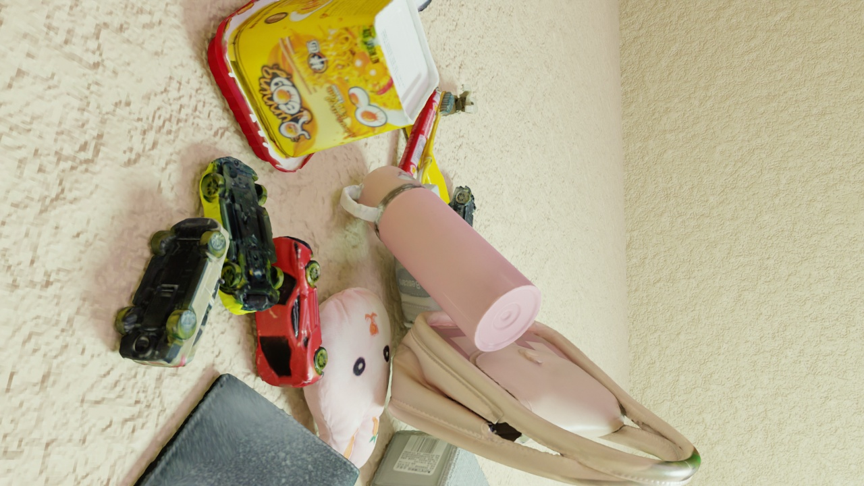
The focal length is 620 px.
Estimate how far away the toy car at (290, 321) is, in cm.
43.4
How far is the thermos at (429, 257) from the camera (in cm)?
52.1
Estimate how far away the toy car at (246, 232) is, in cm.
40.7
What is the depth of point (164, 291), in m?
0.337
